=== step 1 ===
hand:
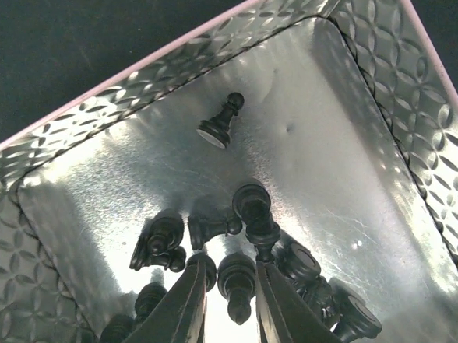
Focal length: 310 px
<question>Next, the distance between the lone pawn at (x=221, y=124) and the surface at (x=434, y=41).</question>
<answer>Roughly 10.5 centimetres</answer>
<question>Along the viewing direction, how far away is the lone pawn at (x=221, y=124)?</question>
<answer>Roughly 12.8 centimetres</answer>
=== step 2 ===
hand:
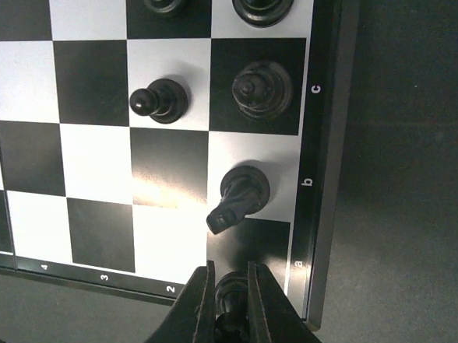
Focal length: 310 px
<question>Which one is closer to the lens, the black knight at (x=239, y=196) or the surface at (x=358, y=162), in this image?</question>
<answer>The black knight at (x=239, y=196)</answer>
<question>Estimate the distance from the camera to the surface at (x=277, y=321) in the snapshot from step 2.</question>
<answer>Roughly 6.1 centimetres</answer>
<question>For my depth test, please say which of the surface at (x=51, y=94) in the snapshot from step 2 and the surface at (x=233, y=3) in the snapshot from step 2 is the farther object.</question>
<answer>The surface at (x=51, y=94) in the snapshot from step 2</answer>
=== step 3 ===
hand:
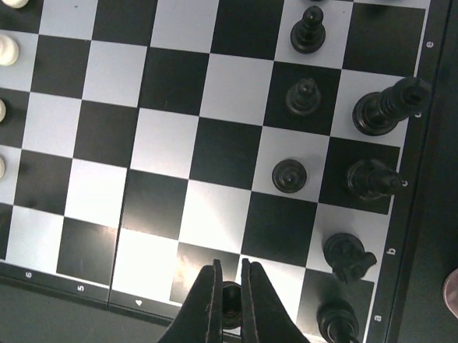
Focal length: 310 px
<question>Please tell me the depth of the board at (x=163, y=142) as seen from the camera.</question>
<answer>Roughly 15.3 centimetres</answer>
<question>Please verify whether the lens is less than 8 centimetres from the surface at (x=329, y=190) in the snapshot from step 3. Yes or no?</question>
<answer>No</answer>
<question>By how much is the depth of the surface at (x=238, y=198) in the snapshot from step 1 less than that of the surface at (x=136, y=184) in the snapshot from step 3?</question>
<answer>2.0 centimetres</answer>
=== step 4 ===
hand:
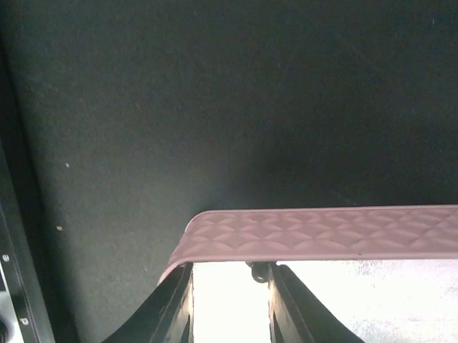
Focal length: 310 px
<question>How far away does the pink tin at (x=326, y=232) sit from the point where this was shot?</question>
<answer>Roughly 10.2 centimetres</answer>
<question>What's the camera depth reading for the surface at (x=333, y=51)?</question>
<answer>Roughly 12.6 centimetres</answer>
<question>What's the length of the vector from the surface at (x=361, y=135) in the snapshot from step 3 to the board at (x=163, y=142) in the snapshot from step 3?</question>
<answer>Roughly 9.4 centimetres</answer>
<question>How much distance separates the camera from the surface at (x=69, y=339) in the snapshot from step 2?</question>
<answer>Roughly 16.5 centimetres</answer>
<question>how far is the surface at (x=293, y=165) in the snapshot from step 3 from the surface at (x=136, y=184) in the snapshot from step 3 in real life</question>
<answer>Roughly 7.9 centimetres</answer>
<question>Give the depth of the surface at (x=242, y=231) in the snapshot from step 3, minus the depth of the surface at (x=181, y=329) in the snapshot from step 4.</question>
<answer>6.9 centimetres</answer>
